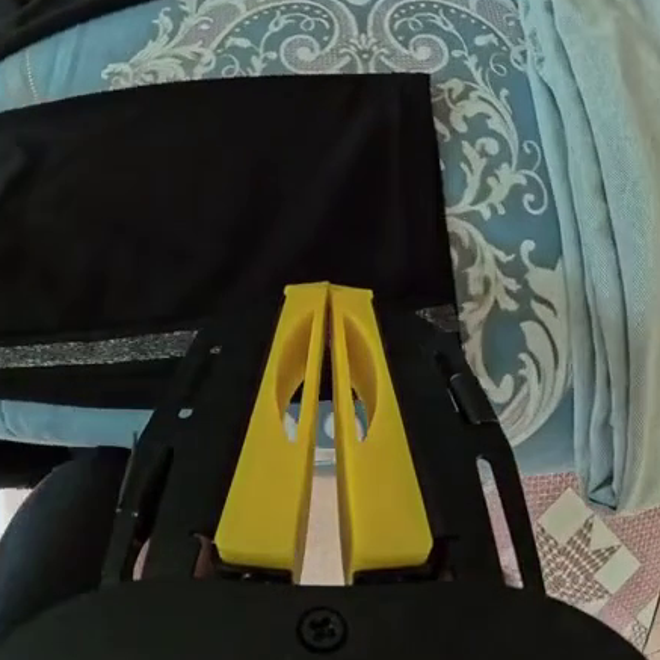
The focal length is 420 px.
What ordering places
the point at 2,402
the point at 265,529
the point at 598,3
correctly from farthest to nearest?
the point at 2,402, the point at 598,3, the point at 265,529

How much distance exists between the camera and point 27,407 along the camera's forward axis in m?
0.221

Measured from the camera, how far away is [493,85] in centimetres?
21.9

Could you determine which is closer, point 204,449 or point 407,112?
point 204,449

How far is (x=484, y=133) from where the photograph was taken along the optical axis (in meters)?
0.217

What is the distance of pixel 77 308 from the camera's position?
21.3cm

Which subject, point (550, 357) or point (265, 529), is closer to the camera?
point (265, 529)

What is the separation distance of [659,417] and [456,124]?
18.7 centimetres

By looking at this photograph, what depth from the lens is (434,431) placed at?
79 mm

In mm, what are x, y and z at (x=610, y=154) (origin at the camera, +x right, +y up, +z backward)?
(135, 82, -166)

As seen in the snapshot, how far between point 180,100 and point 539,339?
0.245m

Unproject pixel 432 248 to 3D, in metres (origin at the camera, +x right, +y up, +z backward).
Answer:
(0.052, 0.041, -0.209)

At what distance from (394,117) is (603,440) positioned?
0.203 meters

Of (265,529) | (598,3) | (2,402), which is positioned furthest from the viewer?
(2,402)

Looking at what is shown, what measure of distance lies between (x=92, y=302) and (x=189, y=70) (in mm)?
155

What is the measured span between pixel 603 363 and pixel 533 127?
5.51 inches

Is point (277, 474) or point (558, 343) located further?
point (558, 343)

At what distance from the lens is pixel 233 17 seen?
0.752 ft

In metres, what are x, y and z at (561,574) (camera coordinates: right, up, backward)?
(0.495, -0.530, -0.749)

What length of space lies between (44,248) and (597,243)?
0.987ft

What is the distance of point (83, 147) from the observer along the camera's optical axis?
0.222 m

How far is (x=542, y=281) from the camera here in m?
0.209

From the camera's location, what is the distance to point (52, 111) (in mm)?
227
